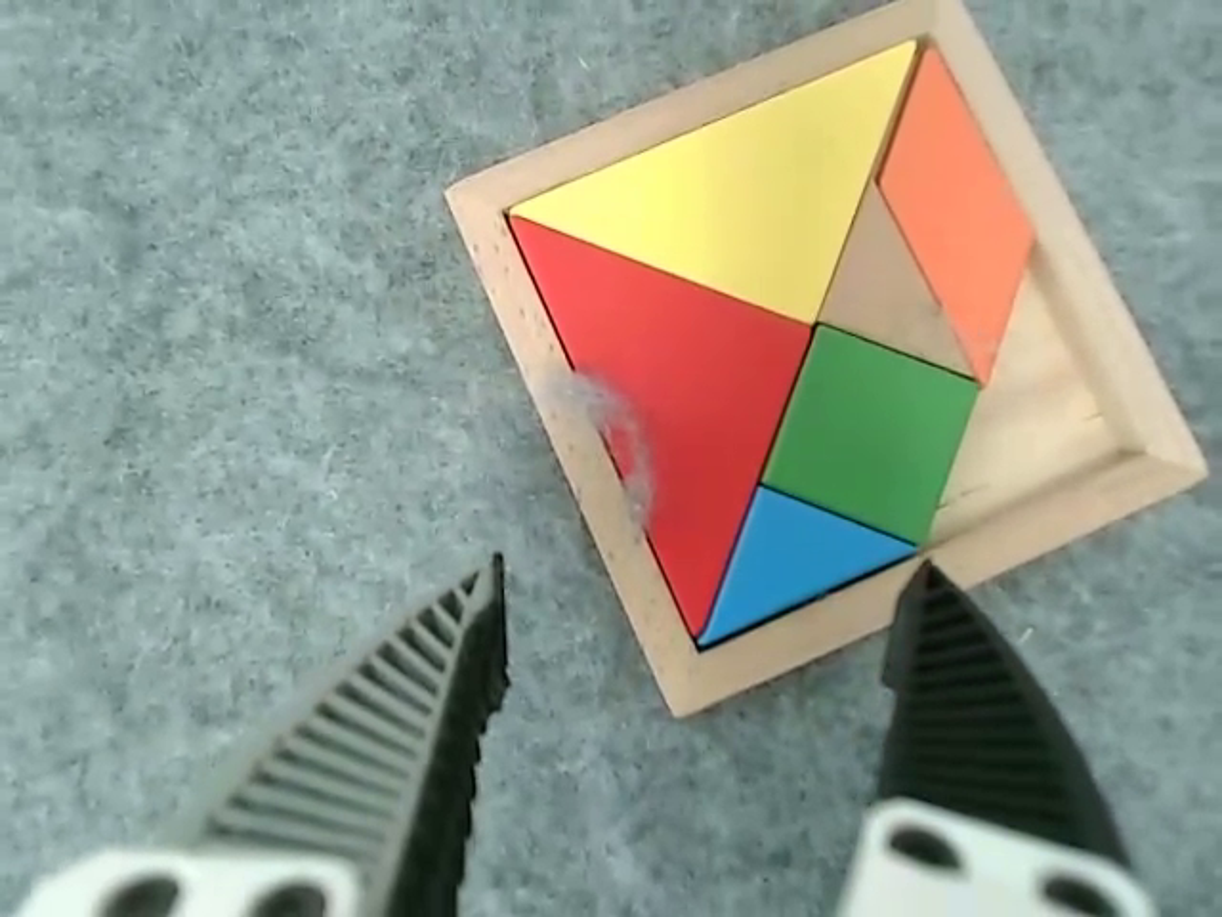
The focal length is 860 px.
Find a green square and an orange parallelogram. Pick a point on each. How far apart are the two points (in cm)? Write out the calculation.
Green square: at (871, 430), depth ≈ 17.6 cm
Orange parallelogram: at (955, 201), depth ≈ 18.4 cm
Difference in the image plane ≈ 5.3 cm
Depth difference = 18.4 − 17.6 = 0.8 cm
Total distance = √(difference in the image plane² + depth difference²) = √(5.3² + 0.8²) = 5.4 cm
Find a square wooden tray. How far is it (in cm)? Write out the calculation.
Location: (569, 411)
Edge pixels: (558, 455), (1081, 224)
Apparent span = √((1081 − 558)² + (455 − 224)²) = 572 px
Actual span ≈ 12.1 cm
Depth = focal length × actual span / apparent span = 860 × 12.1 / 572 = 18.2 cm
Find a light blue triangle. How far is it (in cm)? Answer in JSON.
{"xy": [795, 554], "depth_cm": 17.4}
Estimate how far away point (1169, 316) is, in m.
0.189
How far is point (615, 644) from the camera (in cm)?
18.1
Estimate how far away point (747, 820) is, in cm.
17.6
